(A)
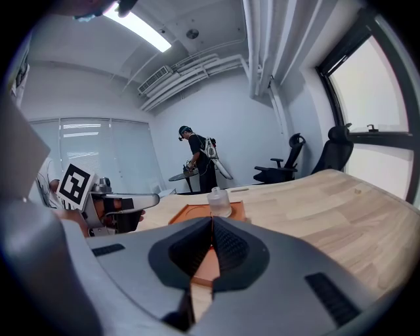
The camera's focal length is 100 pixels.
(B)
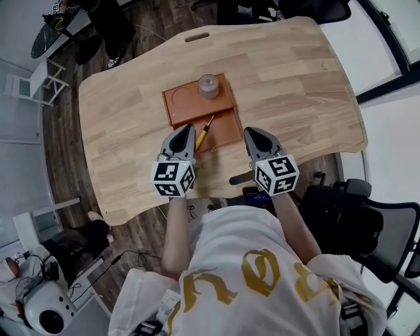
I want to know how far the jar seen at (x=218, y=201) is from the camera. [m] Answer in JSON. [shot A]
{"estimate_m": 0.282}

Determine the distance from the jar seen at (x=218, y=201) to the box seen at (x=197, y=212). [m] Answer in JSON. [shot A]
{"estimate_m": 0.129}

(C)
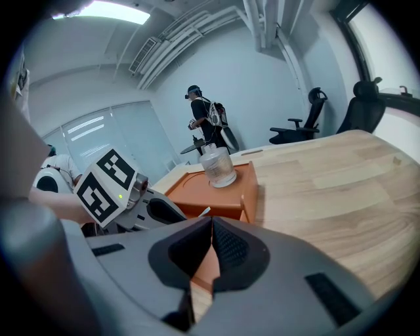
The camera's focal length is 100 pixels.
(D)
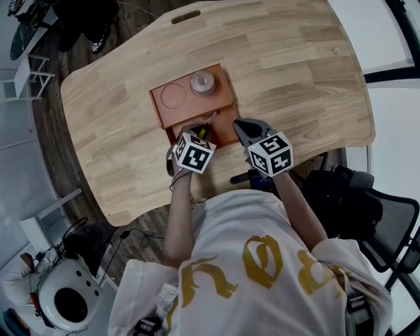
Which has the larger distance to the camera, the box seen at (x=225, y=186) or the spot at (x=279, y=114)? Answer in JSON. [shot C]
{"estimate": "spot at (x=279, y=114)"}

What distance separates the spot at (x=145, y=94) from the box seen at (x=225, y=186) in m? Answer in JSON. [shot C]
{"estimate_m": 3.165}

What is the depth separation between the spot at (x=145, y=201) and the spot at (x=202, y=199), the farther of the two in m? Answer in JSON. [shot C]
{"estimate_m": 0.062}

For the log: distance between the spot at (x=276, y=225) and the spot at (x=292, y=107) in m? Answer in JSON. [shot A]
{"estimate_m": 1.783}

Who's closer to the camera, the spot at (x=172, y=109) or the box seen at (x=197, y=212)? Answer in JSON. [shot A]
{"estimate": "box seen at (x=197, y=212)"}

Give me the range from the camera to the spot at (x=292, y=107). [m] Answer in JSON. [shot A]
{"estimate_m": 1.155}

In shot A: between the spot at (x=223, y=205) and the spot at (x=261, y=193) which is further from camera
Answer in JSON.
{"estimate": "spot at (x=261, y=193)"}

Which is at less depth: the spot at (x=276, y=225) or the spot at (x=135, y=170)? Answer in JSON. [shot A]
{"estimate": "spot at (x=276, y=225)"}

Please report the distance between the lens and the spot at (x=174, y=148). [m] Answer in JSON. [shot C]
{"estimate_m": 2.686}

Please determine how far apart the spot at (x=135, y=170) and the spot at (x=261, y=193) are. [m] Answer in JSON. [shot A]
{"estimate_m": 2.485}

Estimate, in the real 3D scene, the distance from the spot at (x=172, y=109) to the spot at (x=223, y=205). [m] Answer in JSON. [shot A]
{"estimate_m": 2.847}

